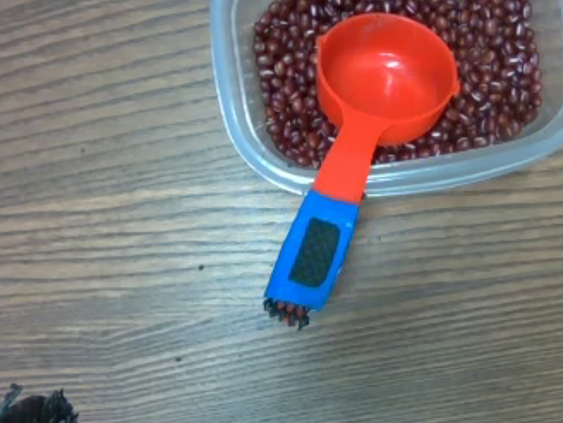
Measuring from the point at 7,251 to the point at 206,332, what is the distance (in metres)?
0.117

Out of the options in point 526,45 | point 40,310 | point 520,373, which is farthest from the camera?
point 40,310

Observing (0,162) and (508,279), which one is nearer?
(508,279)

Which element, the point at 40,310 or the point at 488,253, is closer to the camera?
the point at 488,253

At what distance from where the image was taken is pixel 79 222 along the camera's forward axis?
1.045 ft

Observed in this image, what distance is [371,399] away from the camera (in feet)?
0.979

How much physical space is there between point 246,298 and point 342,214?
0.363 feet

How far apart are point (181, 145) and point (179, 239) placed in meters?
0.051

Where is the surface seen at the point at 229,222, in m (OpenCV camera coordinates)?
(-0.027, 0.006, 0.309)

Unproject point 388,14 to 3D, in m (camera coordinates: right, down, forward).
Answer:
(0.052, -0.094, 0.263)

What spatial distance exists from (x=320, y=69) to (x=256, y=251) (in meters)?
0.108

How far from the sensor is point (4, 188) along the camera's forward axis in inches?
12.73

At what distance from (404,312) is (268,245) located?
0.082 m

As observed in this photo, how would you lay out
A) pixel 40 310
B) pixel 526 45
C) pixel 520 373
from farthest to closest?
pixel 40 310
pixel 520 373
pixel 526 45

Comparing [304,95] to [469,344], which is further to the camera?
[469,344]

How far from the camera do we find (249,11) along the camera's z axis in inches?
10.15

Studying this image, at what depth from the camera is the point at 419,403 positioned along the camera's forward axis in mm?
296

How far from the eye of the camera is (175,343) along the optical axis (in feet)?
1.021

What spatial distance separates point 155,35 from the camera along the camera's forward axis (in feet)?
1.038

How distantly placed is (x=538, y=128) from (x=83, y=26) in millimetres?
246

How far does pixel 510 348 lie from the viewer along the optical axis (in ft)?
0.954

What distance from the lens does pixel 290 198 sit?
0.306 meters

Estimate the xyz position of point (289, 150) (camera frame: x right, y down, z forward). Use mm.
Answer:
(5, -29, 272)
